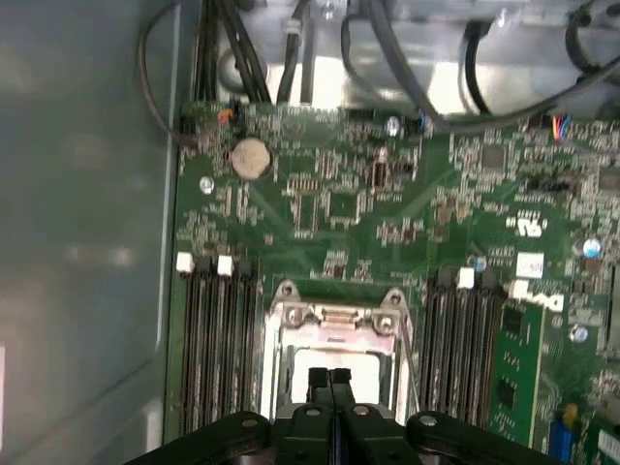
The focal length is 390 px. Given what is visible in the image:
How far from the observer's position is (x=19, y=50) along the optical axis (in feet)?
0.328

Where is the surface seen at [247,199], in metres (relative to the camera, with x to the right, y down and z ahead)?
(-0.031, -0.020, 0.201)

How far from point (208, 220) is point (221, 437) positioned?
4.94 inches

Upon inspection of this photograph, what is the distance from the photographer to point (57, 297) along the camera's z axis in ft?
0.405

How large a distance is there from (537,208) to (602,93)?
7.3 centimetres

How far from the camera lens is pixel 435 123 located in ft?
0.571

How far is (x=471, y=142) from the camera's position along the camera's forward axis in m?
0.194

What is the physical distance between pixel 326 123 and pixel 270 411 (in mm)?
153

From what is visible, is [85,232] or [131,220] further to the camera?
[131,220]

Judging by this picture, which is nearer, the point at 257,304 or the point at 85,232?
the point at 85,232

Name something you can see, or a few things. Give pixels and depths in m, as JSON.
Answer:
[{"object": "cpu cover", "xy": [334, 314], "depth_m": 0.194}]

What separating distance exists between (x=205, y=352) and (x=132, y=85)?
0.435 ft

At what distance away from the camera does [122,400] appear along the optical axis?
16.9cm

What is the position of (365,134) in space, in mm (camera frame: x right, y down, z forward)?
(30, -53, 197)

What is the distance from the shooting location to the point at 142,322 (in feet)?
0.600

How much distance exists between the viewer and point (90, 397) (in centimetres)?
14.5

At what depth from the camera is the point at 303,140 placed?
199 mm

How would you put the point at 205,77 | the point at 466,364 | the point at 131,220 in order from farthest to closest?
the point at 205,77
the point at 466,364
the point at 131,220
